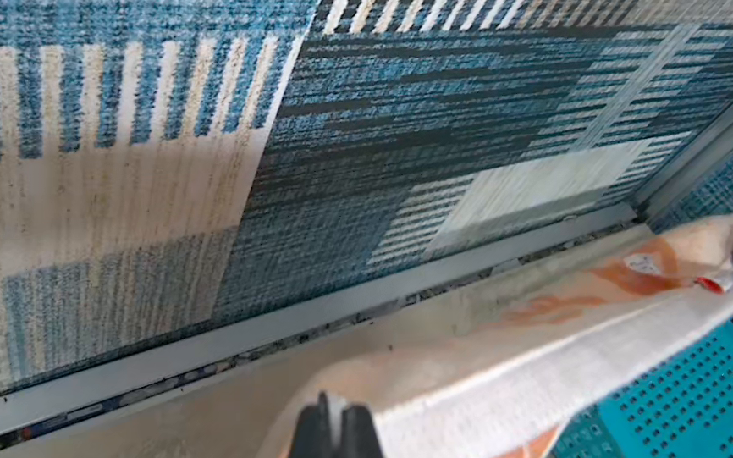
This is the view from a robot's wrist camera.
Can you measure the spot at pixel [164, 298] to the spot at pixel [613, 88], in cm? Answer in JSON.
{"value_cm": 37.6}
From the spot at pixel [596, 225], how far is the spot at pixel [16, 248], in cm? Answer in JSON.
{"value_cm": 58.8}
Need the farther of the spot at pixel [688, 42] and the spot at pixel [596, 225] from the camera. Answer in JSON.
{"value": "spot at pixel [596, 225]"}
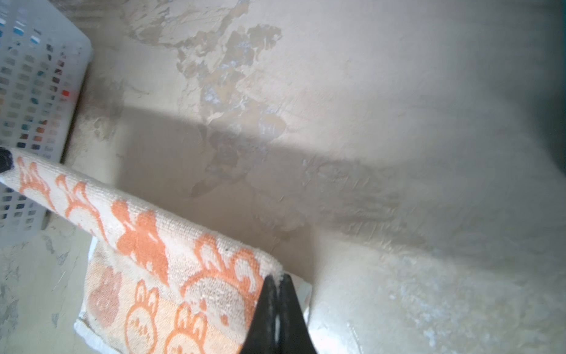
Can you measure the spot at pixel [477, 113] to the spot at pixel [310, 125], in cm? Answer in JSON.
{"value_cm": 11.0}
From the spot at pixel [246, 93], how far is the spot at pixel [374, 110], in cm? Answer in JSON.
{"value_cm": 11.4}
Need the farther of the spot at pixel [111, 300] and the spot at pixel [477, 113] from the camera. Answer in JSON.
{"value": "spot at pixel [111, 300]"}
